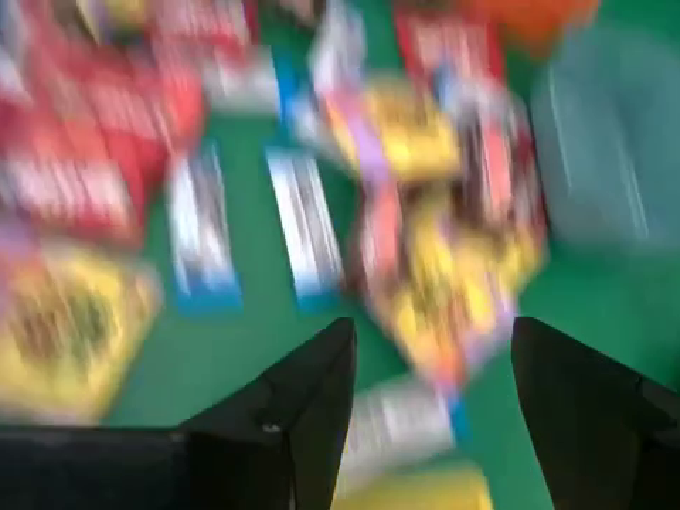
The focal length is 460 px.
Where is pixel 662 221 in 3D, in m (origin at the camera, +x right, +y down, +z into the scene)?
(0.232, -0.024, 0.311)

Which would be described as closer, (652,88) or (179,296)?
(179,296)

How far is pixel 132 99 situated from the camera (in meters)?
0.27

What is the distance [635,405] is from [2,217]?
0.28m

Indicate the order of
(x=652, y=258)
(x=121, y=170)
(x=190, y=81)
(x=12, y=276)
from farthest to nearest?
(x=652, y=258) > (x=190, y=81) > (x=121, y=170) > (x=12, y=276)

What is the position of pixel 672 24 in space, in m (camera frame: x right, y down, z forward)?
(0.333, -0.231, 0.433)

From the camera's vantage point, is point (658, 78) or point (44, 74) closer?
point (44, 74)

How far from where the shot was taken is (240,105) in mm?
292

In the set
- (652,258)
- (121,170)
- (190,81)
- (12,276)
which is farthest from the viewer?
(652,258)

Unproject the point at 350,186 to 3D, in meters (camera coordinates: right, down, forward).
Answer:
(0.007, -0.043, 0.292)

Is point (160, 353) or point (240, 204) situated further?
point (240, 204)

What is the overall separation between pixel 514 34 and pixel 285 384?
381mm

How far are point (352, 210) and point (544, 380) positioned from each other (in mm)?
212

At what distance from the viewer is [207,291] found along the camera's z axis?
0.25 metres

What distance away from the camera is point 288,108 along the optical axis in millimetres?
297

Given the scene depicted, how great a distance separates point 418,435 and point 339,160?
0.17m

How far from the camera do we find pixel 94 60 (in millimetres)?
269

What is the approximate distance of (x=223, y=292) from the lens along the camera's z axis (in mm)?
249

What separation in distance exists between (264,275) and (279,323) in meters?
0.03

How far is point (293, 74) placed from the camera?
12.19 inches

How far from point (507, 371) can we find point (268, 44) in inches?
10.45

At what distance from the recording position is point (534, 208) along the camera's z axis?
30.9 centimetres

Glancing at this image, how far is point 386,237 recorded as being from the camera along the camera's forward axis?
0.26 m
